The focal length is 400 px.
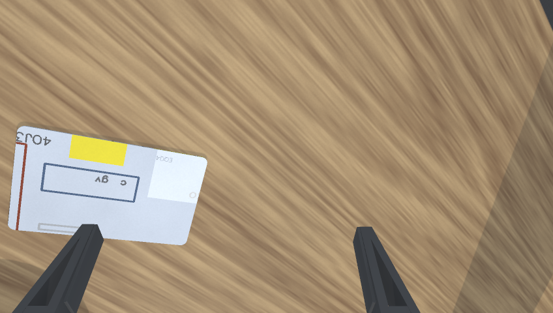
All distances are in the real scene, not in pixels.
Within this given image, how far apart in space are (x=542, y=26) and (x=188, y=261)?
0.814ft

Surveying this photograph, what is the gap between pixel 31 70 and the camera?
0.553ft

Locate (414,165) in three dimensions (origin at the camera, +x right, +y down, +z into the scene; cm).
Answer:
(8.6, 0.5, 24.6)

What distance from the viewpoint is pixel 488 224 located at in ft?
0.938

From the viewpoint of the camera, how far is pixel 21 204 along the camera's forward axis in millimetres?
188

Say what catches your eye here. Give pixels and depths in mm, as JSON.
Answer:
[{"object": "card", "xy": [102, 187], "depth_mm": 196}]

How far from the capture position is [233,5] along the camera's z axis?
181 millimetres

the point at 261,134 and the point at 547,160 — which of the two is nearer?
the point at 261,134

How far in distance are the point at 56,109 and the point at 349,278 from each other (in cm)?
20.2

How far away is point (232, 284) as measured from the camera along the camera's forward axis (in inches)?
9.55

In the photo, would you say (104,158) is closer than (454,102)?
Yes

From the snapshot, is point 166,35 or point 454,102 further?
point 454,102

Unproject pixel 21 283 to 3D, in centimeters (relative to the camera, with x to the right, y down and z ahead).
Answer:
(-13.2, 6.5, 20.4)

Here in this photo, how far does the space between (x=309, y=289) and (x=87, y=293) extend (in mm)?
134

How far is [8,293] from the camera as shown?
0.204 metres

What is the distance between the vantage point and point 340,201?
0.241 m

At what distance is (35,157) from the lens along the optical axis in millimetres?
182

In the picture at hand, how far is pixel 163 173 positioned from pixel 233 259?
7.0 cm
